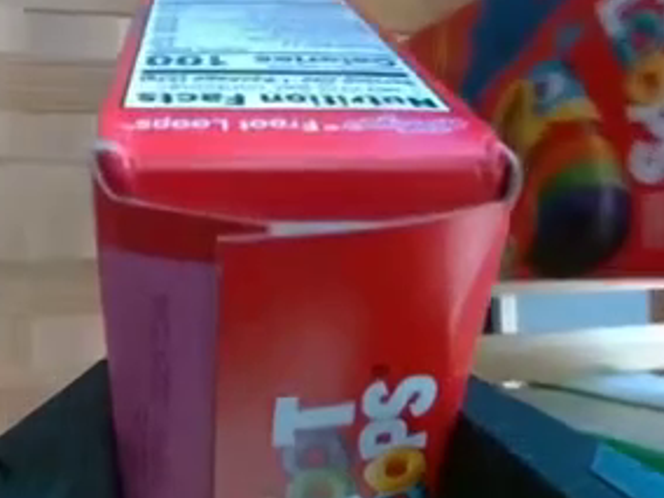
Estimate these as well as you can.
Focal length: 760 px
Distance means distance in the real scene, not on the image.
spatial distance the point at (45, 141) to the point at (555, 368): 6.8 inches
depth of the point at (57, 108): 7.5 inches
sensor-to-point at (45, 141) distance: 7.5 inches
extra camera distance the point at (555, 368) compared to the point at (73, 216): 2.5 inches
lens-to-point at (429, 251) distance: 2.9 inches
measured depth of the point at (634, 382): 10.0 inches
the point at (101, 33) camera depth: 7.8 inches
